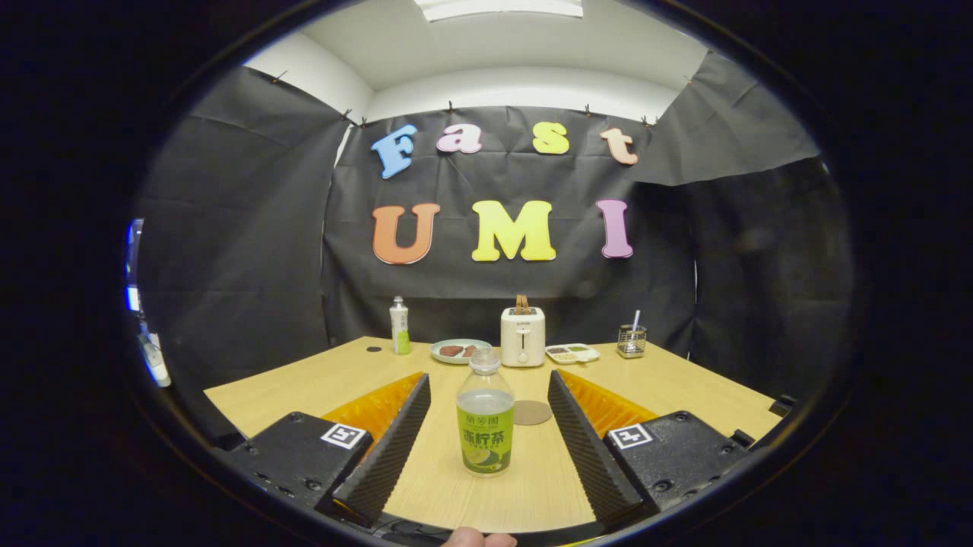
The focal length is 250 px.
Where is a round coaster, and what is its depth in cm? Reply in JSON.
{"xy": [532, 412], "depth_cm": 37.1}
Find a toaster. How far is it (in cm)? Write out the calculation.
Pixel: (522, 336)
Endpoints: (501, 336), (545, 336)
Size in pixels = 545 - 501 = 44 px
Real size: about 11.9 cm
Depth = focal length * real size / size in pixels = 250 * 11.9 / 44 = 67.6 cm
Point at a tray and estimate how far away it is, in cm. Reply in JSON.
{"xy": [573, 352], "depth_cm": 70.2}
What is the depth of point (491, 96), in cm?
102.3
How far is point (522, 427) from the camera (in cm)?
32.4
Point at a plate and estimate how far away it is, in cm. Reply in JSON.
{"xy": [459, 350], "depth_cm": 74.5}
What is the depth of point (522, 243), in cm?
97.8
